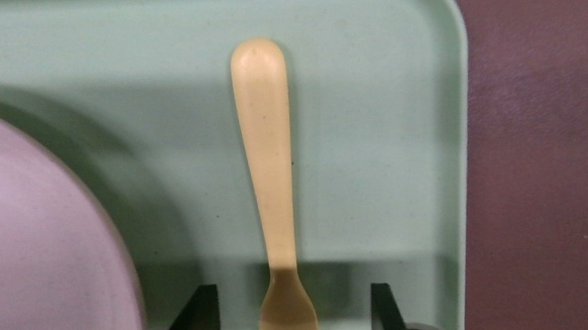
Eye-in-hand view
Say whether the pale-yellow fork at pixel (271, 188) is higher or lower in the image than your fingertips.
higher
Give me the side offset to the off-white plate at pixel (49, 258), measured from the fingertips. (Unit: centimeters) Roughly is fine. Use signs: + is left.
11
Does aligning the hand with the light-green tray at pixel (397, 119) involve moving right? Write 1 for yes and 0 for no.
1
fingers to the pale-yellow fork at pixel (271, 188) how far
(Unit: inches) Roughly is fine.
2
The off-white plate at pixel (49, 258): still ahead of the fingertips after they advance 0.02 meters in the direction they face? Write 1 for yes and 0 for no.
0
